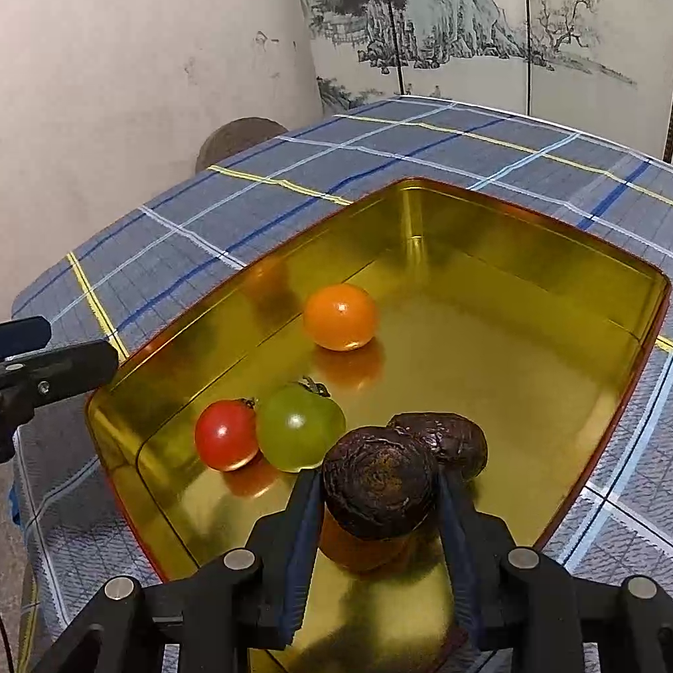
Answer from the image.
direction to move the red tomato at (227,442) to reach the dark wrinkled fruit at (455,439), left or right: right
The horizontal direction the wrinkled dark-brown round fruit at (378,475) must move in the image to reach the red tomato at (227,442) is left.
The green tomato at (297,421) reaches the dark wrinkled fruit at (455,439) after moving, by the camera's directions, 0.06 m right, 0.00 m down and 0.02 m back.
